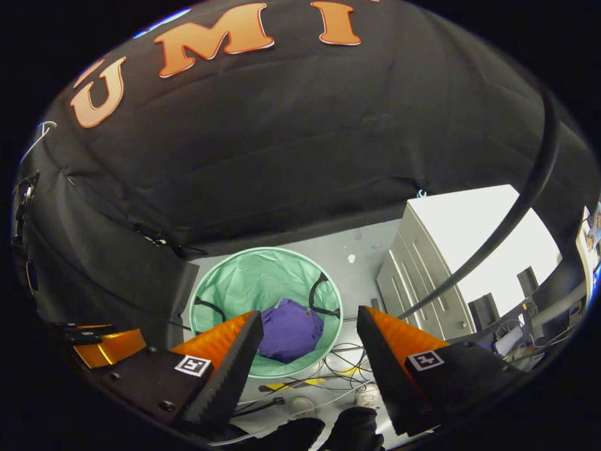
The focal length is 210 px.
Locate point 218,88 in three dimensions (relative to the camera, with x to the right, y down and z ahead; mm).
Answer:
(-262, -494, 449)

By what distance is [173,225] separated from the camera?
0.88 meters

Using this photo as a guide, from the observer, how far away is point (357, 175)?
0.87m

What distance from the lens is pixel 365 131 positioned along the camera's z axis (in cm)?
68.5

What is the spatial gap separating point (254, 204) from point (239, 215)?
0.10 m

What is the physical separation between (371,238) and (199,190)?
3.159ft

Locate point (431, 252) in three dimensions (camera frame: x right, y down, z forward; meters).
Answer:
(0.296, 0.067, 0.380)

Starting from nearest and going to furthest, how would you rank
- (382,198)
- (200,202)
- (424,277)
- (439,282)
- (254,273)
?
(439,282), (424,277), (254,273), (200,202), (382,198)

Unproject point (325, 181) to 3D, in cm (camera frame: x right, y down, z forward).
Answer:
(11.1, -22.3, 87.8)

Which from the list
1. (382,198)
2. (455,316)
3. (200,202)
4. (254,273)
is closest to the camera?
(455,316)

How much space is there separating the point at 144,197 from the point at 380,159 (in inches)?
43.08

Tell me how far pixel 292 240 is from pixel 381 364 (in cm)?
109.0

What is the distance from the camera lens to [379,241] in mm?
1106

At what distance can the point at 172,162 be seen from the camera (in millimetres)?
620

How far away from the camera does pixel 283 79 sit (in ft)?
1.56

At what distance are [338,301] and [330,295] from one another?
0.162ft

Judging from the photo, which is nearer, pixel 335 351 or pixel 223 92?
pixel 223 92

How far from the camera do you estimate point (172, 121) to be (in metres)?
0.49

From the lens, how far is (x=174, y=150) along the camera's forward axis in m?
0.58

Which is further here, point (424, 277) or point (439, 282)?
point (424, 277)

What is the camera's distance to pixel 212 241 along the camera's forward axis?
1.05 metres

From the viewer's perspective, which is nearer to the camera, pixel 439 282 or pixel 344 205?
pixel 439 282

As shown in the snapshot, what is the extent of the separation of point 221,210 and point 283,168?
1.211 ft
